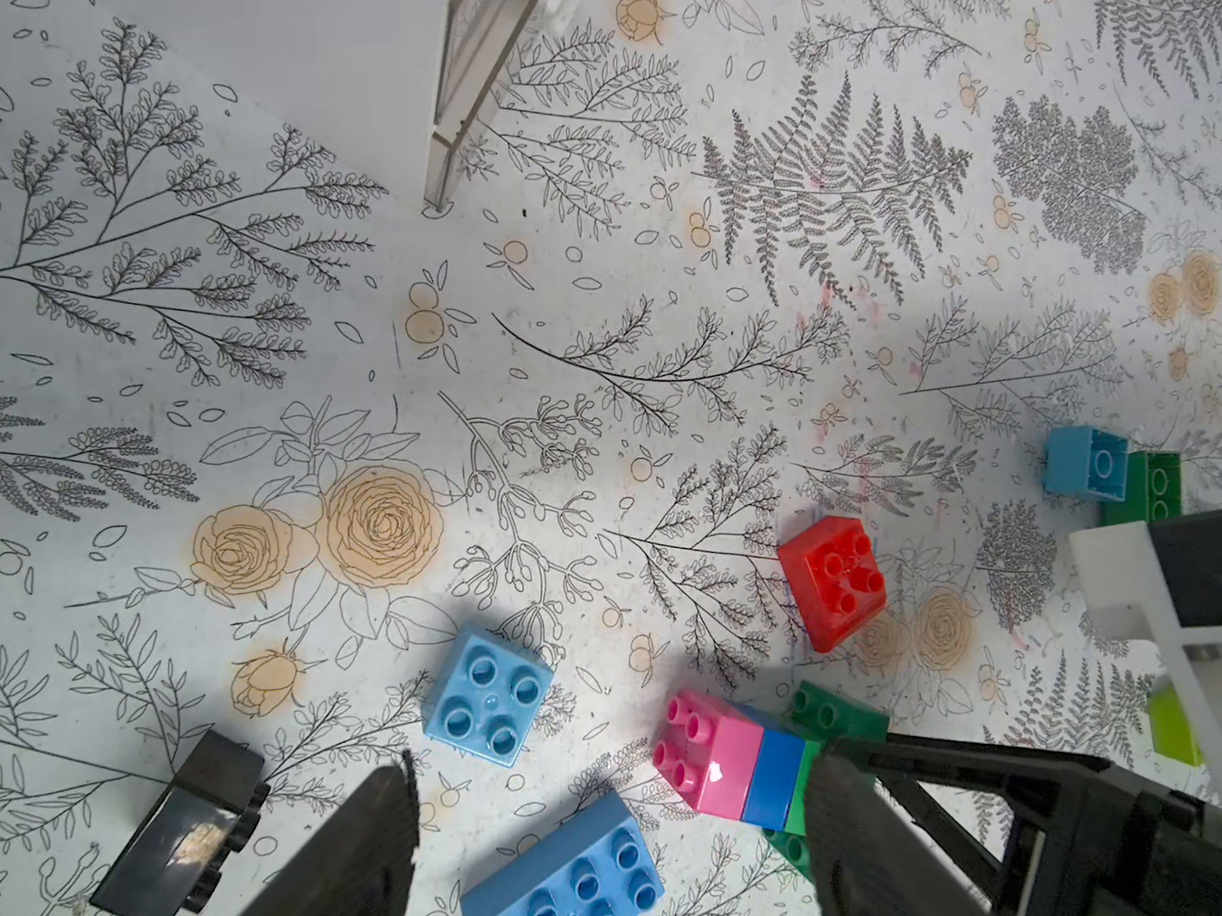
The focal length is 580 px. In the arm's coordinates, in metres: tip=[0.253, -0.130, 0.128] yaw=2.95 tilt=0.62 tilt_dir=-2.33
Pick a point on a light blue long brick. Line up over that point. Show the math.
Light blue long brick: pixel (562, 885)
Going straight down, the gripper lands at: (489, 635)
Offset right in the image ≈ 0.025 m
Offset up in the image ≈ -0.081 m
Image right, in the arm's axes = (cos(yaw), sin(yaw)) = (cos(2.95), sin(2.95)) = (-0.982, 0.190)
Image up, in the arm's axes = (-sin(yaw), cos(yaw)) = (-0.190, -0.982)
Move = offset right · image right + offset up · image up = 0.025 · (-0.982, 0.190) + (-0.081) · (-0.190, -0.982) = (-0.009, 0.084) m
Target = tip + move = (0.253, -0.130) + (-0.009, 0.084) = (0.244, -0.046) m
Distance to move = √((-0.009)² + 0.084²) = 0.084 m
Lined up before moving (within 0.02 m)? 0.084 ≥ 0.02, so no
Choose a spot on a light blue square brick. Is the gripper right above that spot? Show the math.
Light blue square brick: pixel (489, 698)
Going straight down, the gripper lands at: (489, 635)
Offset right in the image ≈ 0.000 m
Offset up in the image ≈ -0.018 m
Image right, in the arm's axes = (cos(yaw), sin(yaw)) = (cos(2.95), sin(2.95)) = (-0.982, 0.190)
Image up, in the arm's axes = (-sin(yaw), cos(yaw)) = (-0.190, -0.982)
Move = offset right · image right + offset up · image up = 0.000 · (-0.982, 0.190) + (-0.018) · (-0.190, -0.982) = (0.003, 0.018) m
Target = tip + move = (0.253, -0.130) + (0.003, 0.018) = (0.256, -0.112) m
Distance to move = √(0.003² + 0.018²) = 0.018 m
Lined up (within 0.02 m)? 0.018 < 0.02, so yes
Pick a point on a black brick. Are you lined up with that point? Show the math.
Black brick: pixel (184, 831)
Going straight down, the gripper lands at: (489, 635)
Offset right in the image ≈ -0.080 m
Offset up in the image ≈ -0.037 m
Image right, in the arm's axes = (cos(yaw), sin(yaw)) = (cos(2.95), sin(2.95)) = (-0.982, 0.190)
Image up, in the arm's axes = (-sin(yaw), cos(yaw)) = (-0.190, -0.982)
Move = offset right · image right + offset up · image up = -0.080 · (-0.982, 0.190) + (-0.037) · (-0.190, -0.982) = (0.086, 0.021) m
Target = tip + move = (0.253, -0.130) + (0.086, 0.021) = (0.339, -0.109) m
Distance to move = √(0.086² + 0.021²) = 0.089 m
Lined up (within 0.02 m)? 0.089 ≥ 0.02, so no
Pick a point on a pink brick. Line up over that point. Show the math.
Pink brick: pixel (704, 756)
Going straight down, the gripper lands at: (489, 635)
Offset right in the image ≈ 0.073 m
Offset up in the image ≈ -0.044 m
Image right, in the arm's axes = (cos(yaw), sin(yaw)) = (cos(2.95), sin(2.95)) = (-0.982, 0.190)
Image up, in the arm's axes = (-sin(yaw), cos(yaw)) = (-0.190, -0.982)
Move = offset right · image right + offset up · image up = 0.073 · (-0.982, 0.190) + (-0.044) · (-0.190, -0.982) = (-0.063, 0.057) m
Target = tip + move = (0.253, -0.130) + (-0.063, 0.057) = (0.190, -0.073) m
Distance to move = √((-0.063)² + 0.057²) = 0.085 m
Lined up before moving (within 0.02 m)? 0.085 ≥ 0.02, so no
